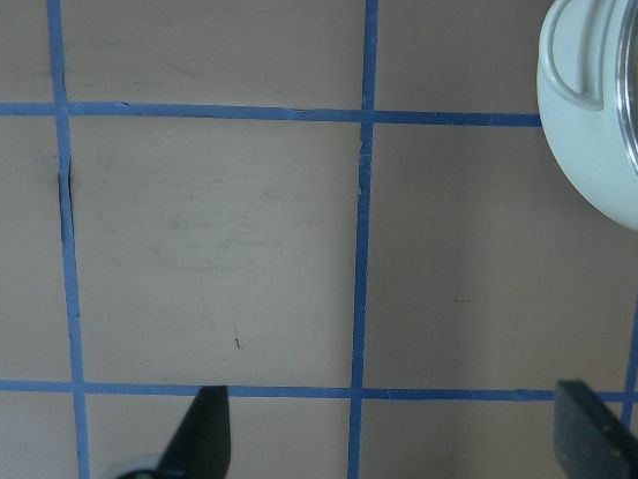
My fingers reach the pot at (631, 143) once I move 0.146 m to the right, 0.076 m up and 0.143 m forward.
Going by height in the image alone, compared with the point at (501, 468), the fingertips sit higher.
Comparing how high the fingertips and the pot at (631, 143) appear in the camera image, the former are lower.
